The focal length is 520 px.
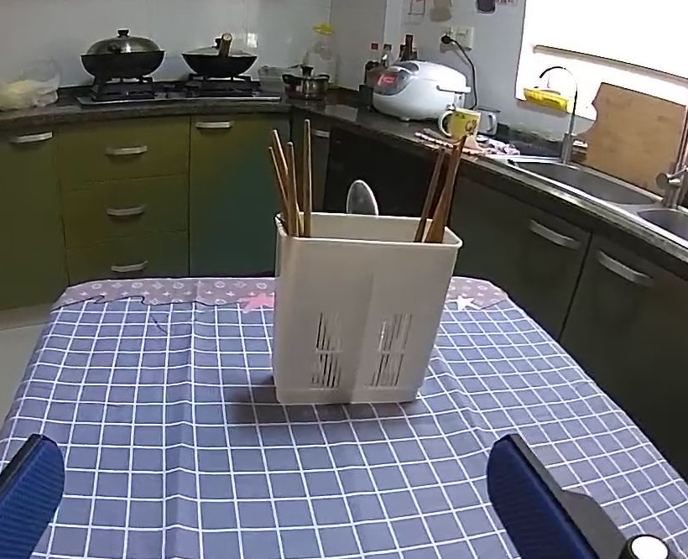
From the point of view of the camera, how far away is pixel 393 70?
169.3 centimetres

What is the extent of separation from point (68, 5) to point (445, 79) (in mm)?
1532

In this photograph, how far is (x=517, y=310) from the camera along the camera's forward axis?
2.209 feet

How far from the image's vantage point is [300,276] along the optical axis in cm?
38.4

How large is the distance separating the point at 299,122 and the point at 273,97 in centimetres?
21.7

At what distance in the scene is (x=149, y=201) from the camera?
174.1cm

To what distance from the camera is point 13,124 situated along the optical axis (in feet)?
4.47

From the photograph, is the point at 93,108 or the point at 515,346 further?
the point at 93,108

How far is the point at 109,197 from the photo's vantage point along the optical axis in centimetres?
165.4

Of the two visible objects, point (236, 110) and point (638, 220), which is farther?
point (236, 110)

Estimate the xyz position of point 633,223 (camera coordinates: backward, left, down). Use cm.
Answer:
(-89.2, -57.0, -11.1)

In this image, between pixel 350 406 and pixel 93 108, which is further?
pixel 93 108

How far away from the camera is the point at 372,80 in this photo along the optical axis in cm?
197.5

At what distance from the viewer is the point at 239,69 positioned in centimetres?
190.3

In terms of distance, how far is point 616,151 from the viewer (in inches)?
52.26

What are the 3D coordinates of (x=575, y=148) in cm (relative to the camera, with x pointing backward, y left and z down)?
(-140.7, -70.1, -39.1)

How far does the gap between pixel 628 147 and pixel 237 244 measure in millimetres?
1469

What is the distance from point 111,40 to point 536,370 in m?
1.78

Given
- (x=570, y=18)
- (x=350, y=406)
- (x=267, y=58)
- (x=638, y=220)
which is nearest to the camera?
(x=350, y=406)

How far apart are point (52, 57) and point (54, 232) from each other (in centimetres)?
80.1

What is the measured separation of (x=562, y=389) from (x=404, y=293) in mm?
239

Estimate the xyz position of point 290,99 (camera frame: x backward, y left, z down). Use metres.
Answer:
(-1.989, 0.201, -0.727)

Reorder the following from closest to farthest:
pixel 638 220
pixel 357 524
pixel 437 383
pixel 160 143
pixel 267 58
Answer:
pixel 357 524 → pixel 437 383 → pixel 638 220 → pixel 160 143 → pixel 267 58
